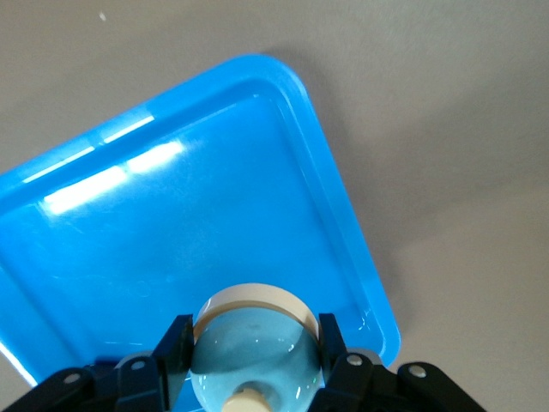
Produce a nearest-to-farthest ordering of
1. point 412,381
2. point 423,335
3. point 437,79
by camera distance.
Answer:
1. point 412,381
2. point 437,79
3. point 423,335

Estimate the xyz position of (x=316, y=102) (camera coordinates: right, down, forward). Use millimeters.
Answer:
(29, -74, 235)

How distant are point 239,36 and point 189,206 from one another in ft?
0.429

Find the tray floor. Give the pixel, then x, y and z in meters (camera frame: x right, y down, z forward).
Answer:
[214, 224], at (-0.050, 0.014, 0.270)

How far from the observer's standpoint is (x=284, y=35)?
0.729 ft

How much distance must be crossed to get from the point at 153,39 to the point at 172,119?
0.060 metres

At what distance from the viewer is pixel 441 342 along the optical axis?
29.8cm

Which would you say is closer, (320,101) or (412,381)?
(412,381)

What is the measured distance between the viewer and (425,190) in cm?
25.1

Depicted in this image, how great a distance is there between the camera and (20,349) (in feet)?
0.973

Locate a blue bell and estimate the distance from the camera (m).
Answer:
[253, 340], 0.132 m

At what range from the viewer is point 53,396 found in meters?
0.096

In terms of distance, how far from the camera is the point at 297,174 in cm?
25.0

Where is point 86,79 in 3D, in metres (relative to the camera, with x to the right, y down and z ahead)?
(-0.140, -0.094, 0.242)

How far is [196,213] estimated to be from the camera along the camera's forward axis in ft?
0.879

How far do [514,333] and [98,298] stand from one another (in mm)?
375

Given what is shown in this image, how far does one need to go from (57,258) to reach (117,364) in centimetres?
12.2

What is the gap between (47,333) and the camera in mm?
313

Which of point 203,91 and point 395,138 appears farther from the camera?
point 395,138
